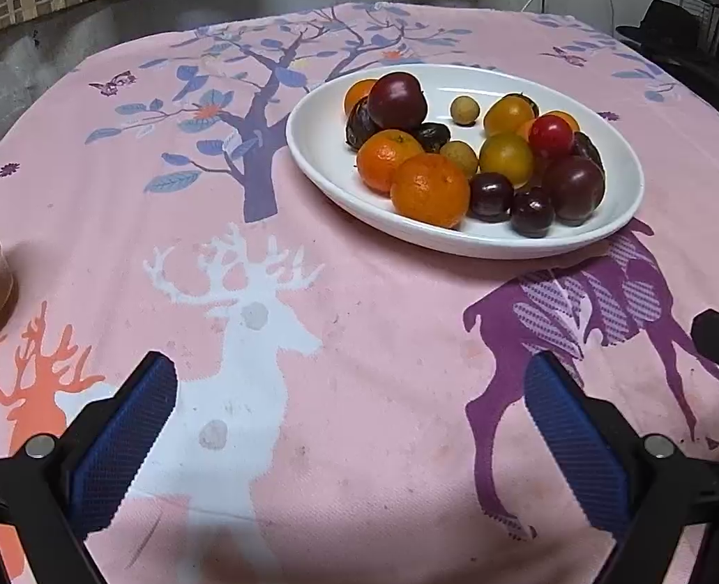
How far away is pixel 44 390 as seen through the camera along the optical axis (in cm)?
17.2

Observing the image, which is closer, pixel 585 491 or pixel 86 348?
pixel 585 491

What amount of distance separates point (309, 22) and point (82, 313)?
542 millimetres

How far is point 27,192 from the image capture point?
28.2 centimetres

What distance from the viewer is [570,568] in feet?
0.41

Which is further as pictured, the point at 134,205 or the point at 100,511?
the point at 134,205

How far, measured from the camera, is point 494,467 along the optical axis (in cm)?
15.8

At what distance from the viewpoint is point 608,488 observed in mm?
67

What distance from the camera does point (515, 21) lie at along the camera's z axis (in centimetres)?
57.9

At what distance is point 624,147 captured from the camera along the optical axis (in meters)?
0.27

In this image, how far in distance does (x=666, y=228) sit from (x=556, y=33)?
0.49 metres

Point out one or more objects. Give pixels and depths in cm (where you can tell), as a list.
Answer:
- pink cloth (355, 309): 21.3 cm
- white oval plate (313, 155)

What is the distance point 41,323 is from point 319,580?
7.91 inches

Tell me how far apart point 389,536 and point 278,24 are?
65.9 centimetres

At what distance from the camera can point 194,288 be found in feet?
0.73

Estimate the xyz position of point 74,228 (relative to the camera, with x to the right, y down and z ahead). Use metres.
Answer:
(-0.201, -0.039, 0.253)

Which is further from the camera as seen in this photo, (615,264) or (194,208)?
(194,208)

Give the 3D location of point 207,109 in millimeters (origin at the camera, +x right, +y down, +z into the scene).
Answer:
(-146, -172, 366)
